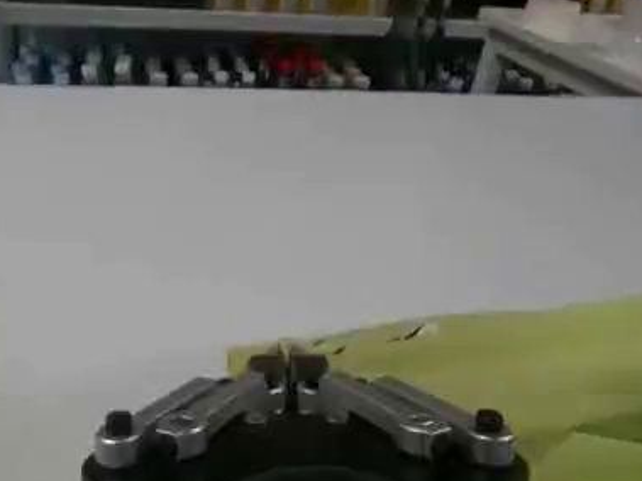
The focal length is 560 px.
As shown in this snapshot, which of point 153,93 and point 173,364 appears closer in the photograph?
point 173,364

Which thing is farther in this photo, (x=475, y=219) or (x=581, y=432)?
(x=475, y=219)

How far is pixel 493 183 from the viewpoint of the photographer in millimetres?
473

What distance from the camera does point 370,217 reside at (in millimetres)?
401

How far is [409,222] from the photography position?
1.326 ft

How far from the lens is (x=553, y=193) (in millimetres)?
473

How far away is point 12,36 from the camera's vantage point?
1.269 metres

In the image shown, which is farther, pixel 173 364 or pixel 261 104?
pixel 261 104

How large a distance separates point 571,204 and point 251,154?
0.254 meters

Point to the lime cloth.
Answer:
(590, 373)

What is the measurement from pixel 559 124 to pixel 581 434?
42.6 centimetres

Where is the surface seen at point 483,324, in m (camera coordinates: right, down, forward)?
(0.079, 0.041, 0.289)

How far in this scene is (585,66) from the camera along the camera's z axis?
934mm

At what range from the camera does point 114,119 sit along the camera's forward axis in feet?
1.556

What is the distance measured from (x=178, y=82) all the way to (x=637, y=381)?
114.5 cm

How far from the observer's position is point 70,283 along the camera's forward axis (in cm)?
29.7

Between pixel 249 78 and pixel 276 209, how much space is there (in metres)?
0.954

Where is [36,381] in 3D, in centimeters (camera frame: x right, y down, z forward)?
(-12.9, 6.5, 24.1)
